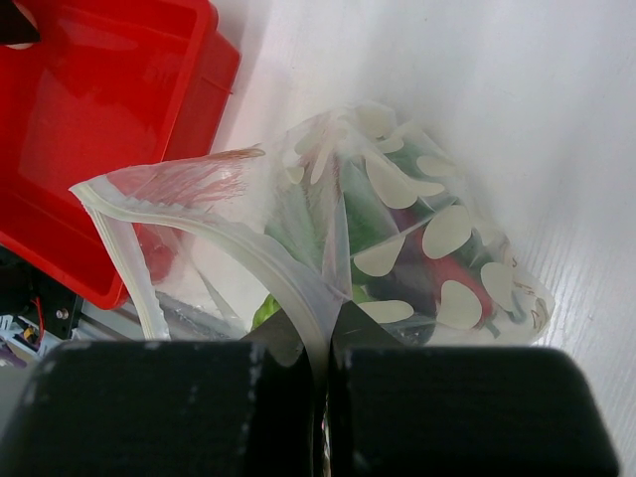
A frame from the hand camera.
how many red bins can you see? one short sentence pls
There is one red bin.

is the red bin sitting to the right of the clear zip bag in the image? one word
No

What's the distance to the bag at x=397, y=199 from the camera position? I need it in centimeters.
27

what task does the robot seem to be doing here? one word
Bagging

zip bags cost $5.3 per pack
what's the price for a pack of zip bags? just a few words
$5.3 per pack

